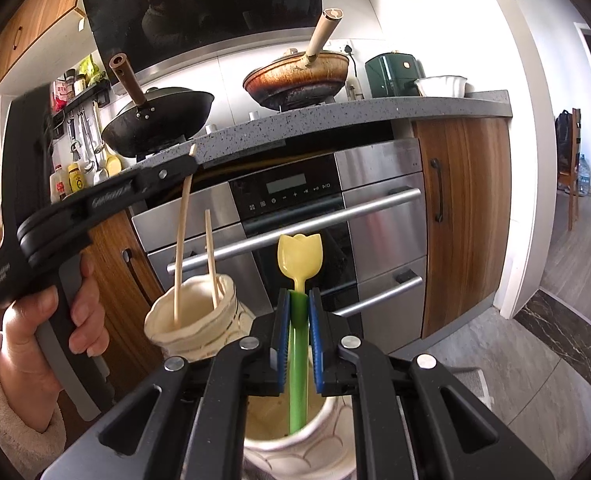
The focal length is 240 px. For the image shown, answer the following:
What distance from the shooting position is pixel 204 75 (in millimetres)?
742

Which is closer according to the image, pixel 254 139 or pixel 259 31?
pixel 254 139

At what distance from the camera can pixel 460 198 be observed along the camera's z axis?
50.0cm

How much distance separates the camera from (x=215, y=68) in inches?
29.18

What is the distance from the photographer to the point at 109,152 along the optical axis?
0.729 meters

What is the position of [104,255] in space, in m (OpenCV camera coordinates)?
(-0.380, 0.032, 0.370)

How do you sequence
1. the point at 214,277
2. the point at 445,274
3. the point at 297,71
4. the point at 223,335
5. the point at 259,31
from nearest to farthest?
1. the point at 223,335
2. the point at 214,277
3. the point at 297,71
4. the point at 445,274
5. the point at 259,31

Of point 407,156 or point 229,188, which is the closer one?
point 229,188

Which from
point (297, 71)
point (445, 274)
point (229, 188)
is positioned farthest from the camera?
point (445, 274)

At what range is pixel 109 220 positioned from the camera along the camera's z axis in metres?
0.354

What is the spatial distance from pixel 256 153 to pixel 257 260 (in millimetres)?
208

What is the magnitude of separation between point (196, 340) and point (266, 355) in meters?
0.085

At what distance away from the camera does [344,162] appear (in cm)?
41.5

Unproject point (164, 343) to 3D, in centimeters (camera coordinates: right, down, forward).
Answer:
(-8.7, 6.9, 13.3)

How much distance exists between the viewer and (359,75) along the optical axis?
0.842m

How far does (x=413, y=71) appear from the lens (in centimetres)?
68.4

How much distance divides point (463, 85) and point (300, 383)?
87.2 centimetres

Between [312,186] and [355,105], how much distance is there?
0.543ft

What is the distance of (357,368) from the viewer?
6.6cm

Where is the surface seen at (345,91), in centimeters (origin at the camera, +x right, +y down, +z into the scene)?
(18.5, -54.7, 75.9)

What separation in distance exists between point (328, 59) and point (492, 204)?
0.618m

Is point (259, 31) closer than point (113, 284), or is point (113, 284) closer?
point (113, 284)

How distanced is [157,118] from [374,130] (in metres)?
0.507
